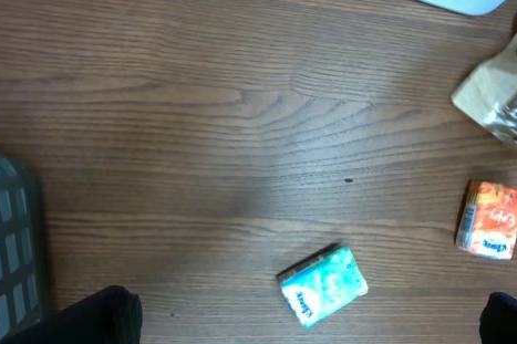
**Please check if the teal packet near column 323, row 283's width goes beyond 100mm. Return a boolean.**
false

